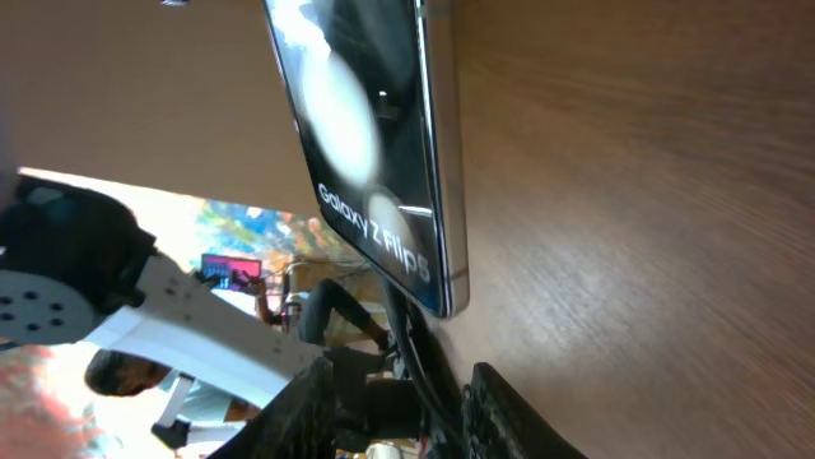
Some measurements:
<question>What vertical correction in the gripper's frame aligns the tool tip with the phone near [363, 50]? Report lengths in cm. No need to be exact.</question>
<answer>up 7</answer>
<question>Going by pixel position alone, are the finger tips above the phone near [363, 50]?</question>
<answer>no</answer>
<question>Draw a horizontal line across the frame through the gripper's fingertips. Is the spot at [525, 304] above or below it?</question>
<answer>above</answer>
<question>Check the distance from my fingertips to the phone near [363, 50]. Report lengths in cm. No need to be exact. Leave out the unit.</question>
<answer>7</answer>
